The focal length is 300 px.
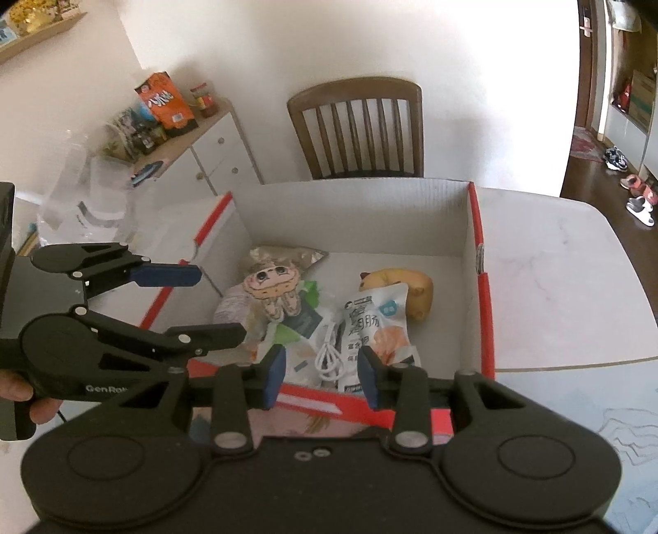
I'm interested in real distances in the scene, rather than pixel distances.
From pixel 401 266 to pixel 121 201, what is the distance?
60.4 cm

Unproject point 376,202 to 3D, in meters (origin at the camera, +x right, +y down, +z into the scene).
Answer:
(0.057, -0.082, 0.313)

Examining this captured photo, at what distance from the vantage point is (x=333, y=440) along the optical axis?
5.7 centimetres

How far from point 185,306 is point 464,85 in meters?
1.025

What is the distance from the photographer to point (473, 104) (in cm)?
81.9

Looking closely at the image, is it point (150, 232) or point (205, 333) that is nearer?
point (205, 333)

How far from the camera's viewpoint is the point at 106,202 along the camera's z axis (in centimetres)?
54.5

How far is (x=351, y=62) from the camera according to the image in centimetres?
81.4

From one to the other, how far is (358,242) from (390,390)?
28.4 cm

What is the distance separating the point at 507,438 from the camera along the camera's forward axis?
50 mm

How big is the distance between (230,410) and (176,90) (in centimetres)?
108.6

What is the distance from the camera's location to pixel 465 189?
0.264 m

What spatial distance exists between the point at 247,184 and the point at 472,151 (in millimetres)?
883

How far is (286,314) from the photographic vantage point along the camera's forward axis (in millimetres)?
278

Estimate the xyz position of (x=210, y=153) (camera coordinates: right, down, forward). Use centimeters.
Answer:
(-38.2, -43.5, 93.2)

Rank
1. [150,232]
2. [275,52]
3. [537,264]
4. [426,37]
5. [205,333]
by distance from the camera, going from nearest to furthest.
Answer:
[205,333] → [537,264] → [150,232] → [426,37] → [275,52]

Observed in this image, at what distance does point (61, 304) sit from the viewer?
0.401ft

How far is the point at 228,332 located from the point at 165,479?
139 mm

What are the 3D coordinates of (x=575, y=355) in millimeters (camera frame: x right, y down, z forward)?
(256, 77, 224)

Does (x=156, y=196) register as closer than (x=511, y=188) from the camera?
Yes

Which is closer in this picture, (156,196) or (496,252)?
(496,252)

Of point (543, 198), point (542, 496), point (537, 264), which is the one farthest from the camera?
point (543, 198)

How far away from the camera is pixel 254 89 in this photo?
95.0 centimetres
